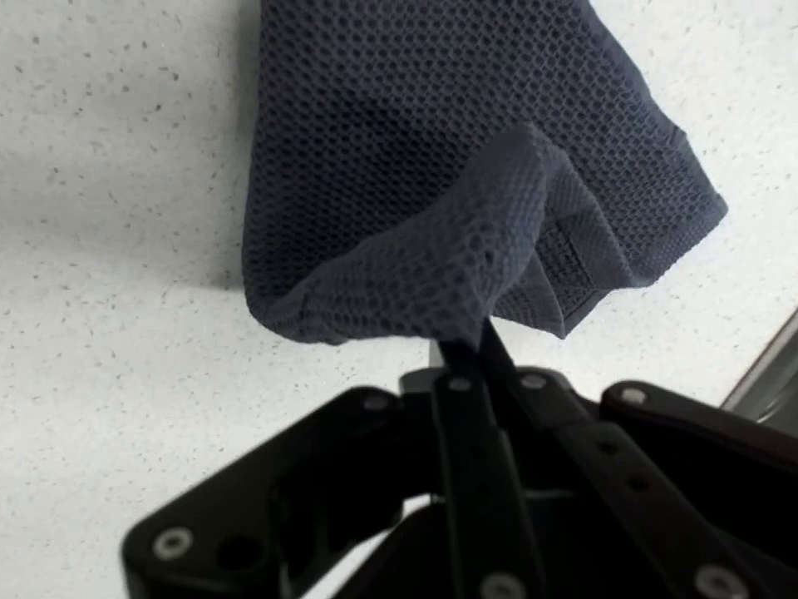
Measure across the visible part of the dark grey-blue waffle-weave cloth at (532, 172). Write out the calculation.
Physical span ≈ 21.1 cm
Edges: (250, 172), (702, 172)
Span in pixels = 702 - 250 = 452 px
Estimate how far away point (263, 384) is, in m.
0.346
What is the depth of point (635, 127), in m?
0.266
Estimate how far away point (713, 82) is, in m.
0.290
